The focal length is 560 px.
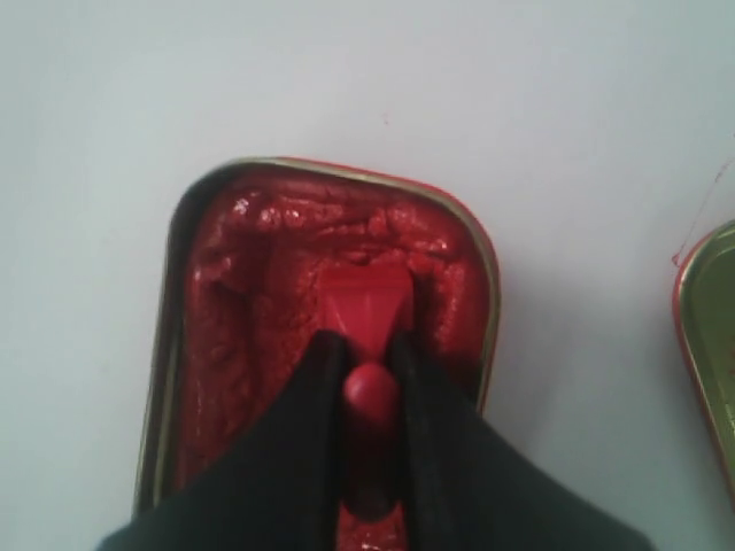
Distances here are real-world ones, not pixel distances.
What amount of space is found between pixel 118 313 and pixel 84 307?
12mm

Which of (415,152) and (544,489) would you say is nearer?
(544,489)

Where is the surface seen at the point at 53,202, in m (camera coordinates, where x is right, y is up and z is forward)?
(-0.106, 0.016, 0.193)

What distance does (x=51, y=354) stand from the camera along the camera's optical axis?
7.45 inches

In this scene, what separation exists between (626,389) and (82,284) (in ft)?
0.594

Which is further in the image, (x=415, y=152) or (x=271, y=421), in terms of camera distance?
(x=415, y=152)

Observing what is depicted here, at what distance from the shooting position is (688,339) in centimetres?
17.5

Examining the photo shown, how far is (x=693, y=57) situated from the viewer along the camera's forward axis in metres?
0.188

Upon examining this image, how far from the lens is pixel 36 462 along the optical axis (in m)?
0.186

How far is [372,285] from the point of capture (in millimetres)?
118

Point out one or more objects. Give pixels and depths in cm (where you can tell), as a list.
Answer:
- open ink tin [334, 171]
- red stamp [365, 301]: 11.6 cm

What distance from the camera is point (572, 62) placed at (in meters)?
0.188

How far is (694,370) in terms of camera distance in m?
0.175

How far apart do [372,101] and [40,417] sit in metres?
0.151

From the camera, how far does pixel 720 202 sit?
18.3 cm

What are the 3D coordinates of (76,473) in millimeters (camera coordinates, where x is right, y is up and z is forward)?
(-95, -73, 186)

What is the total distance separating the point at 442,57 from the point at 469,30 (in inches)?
0.50

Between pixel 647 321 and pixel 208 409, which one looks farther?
pixel 647 321
